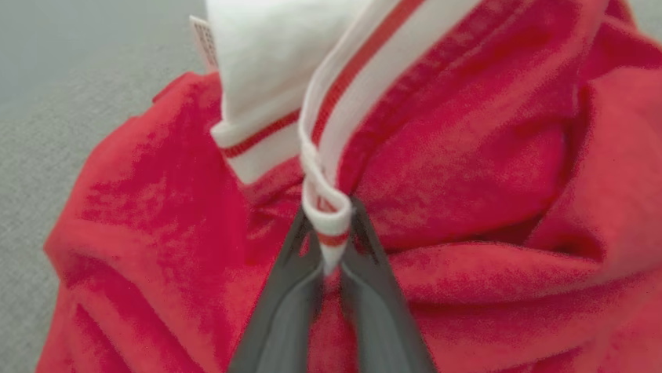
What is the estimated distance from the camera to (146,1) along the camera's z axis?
608 mm

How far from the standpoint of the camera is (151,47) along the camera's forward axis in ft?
0.904

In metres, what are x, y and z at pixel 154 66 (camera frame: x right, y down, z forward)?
(-0.123, -0.084, 0.263)

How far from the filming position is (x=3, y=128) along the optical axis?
224 mm

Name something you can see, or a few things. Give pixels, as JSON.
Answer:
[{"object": "striped hem", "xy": [326, 205]}]

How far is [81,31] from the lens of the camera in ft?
1.745

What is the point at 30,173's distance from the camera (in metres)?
0.188

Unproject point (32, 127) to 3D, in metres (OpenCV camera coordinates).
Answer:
(-0.180, -0.036, 0.223)

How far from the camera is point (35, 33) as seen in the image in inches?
18.89

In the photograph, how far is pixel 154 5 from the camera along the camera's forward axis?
62.4 cm

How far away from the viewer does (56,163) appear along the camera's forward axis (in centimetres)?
19.4
